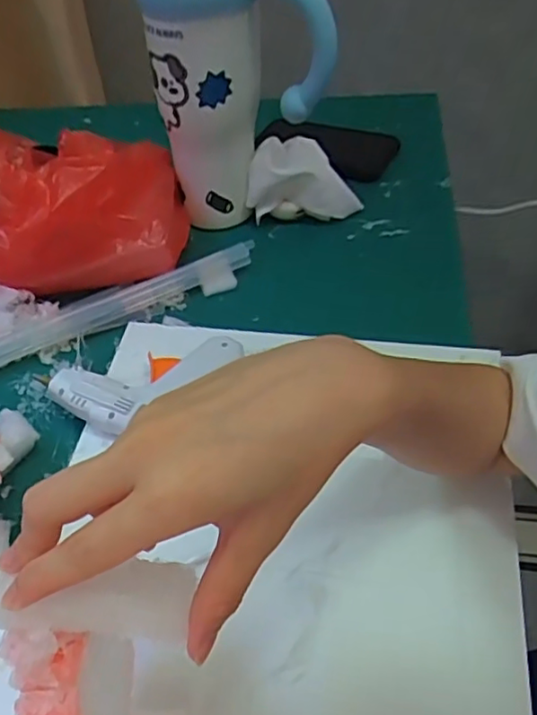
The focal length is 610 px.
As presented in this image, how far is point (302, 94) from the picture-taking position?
1.775 feet

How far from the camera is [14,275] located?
1.656ft

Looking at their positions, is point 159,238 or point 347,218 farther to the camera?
point 347,218

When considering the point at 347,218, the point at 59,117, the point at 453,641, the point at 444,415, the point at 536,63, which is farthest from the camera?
the point at 536,63

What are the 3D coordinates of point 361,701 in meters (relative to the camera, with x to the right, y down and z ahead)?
(0.050, 0.183, 0.304)

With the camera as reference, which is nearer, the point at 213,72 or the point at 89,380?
the point at 89,380

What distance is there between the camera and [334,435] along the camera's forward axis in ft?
0.666

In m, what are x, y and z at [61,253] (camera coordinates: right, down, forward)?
(-0.174, -0.084, 0.516)

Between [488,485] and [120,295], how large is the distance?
33.5cm

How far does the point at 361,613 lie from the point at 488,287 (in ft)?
3.319

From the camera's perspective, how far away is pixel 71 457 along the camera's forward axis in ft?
1.408

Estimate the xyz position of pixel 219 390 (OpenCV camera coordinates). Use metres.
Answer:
(-0.017, 0.012, 0.203)

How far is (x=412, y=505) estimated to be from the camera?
0.391 meters

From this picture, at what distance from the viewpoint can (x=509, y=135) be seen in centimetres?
132.5

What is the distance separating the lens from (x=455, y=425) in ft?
0.991

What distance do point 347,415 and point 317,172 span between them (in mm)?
441

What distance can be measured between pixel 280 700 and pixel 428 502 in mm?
157

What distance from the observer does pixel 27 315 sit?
51.6 centimetres

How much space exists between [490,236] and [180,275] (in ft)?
2.514

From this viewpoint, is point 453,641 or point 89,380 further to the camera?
point 89,380

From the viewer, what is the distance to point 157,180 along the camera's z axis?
57.4 cm

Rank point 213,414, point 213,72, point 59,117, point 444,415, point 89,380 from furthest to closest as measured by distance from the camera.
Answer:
point 59,117 > point 213,72 > point 89,380 > point 444,415 > point 213,414

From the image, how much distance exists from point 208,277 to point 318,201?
13.7 cm
